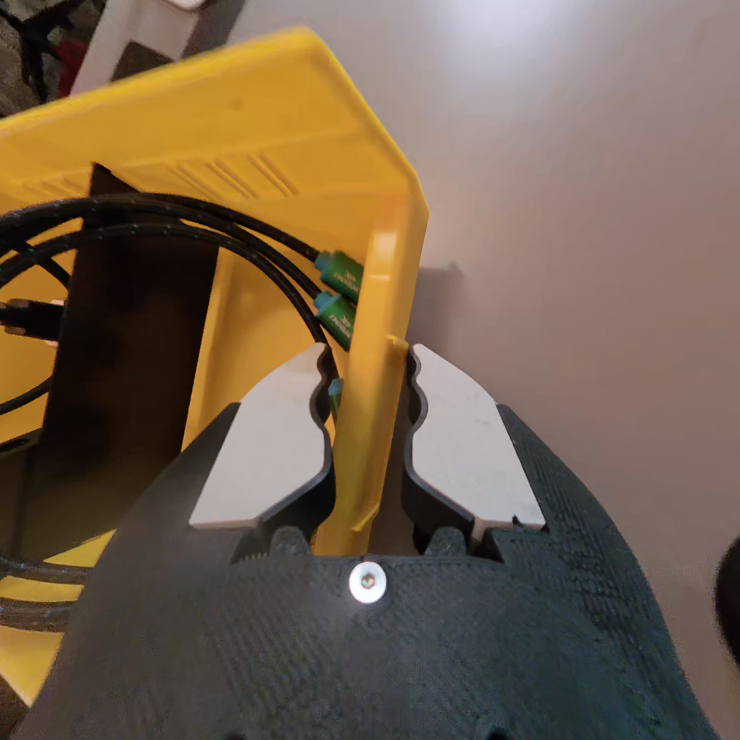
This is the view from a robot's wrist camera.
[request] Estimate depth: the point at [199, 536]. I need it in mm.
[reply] 60 millimetres.
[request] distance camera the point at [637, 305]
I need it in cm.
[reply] 13.3 centimetres.
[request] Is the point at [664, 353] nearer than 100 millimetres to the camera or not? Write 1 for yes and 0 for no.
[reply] 0
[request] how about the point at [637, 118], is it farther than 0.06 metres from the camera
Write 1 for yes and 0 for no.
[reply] 1
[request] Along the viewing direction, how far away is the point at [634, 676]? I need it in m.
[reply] 0.043 metres.
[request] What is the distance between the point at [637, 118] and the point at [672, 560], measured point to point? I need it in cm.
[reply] 18.7 centimetres.
